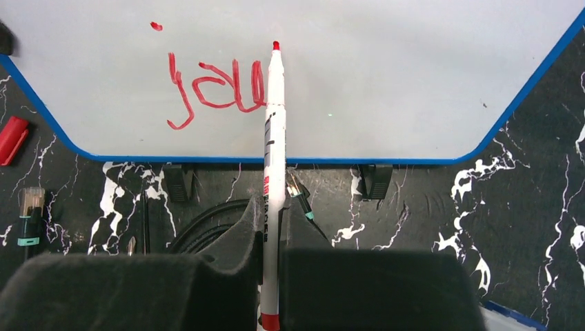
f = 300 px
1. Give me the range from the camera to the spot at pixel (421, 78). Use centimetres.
17 centimetres
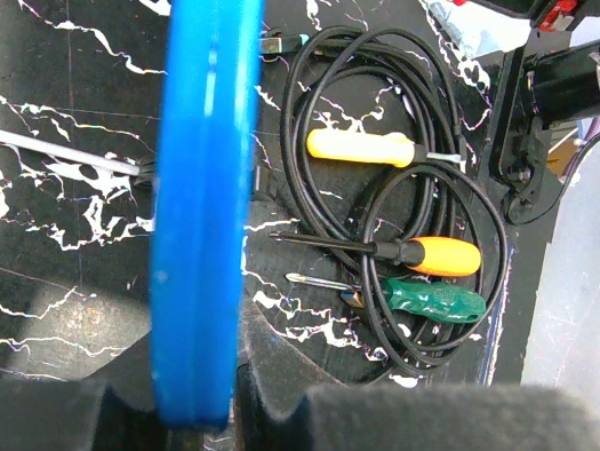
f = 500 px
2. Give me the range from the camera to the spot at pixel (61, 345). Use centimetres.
21 centimetres
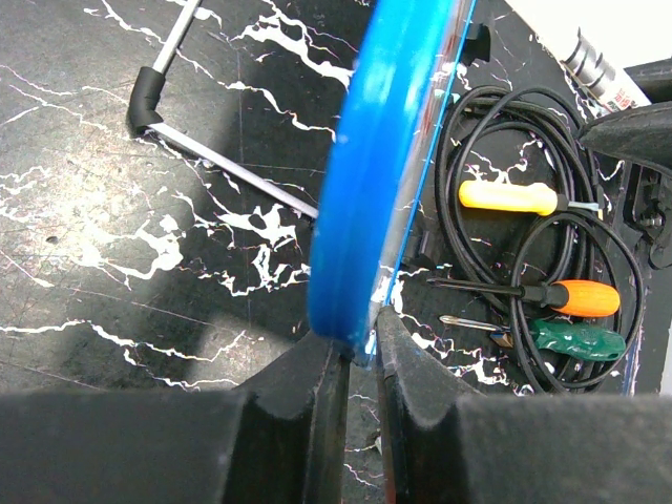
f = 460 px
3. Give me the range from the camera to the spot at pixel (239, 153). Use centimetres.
23 centimetres
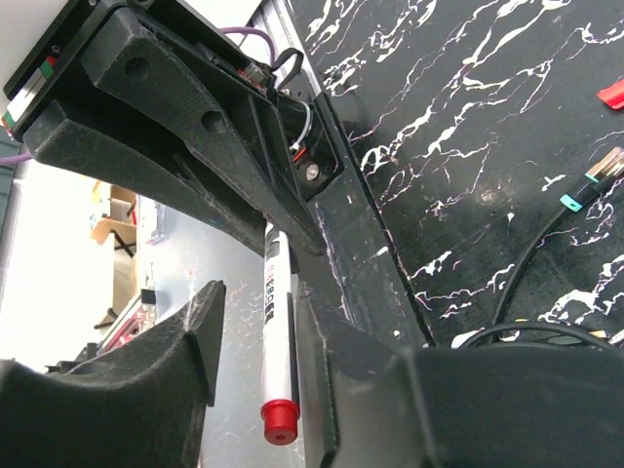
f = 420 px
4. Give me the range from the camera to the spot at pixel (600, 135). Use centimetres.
29 centimetres
